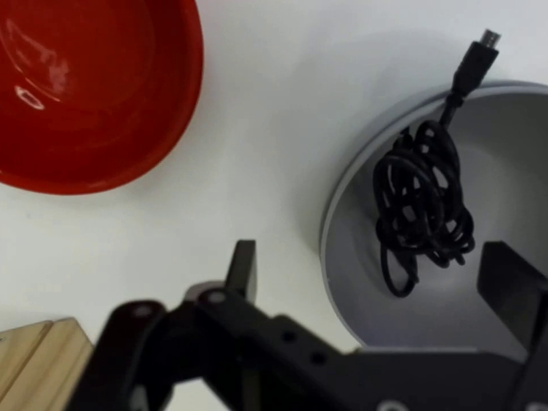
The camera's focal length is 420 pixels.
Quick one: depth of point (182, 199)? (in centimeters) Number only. 29.8
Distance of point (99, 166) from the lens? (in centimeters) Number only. 24.6
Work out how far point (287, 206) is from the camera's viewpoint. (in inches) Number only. 11.7
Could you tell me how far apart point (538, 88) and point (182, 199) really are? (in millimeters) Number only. 221
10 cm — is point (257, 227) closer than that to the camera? Nope
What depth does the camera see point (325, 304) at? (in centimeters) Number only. 33.6
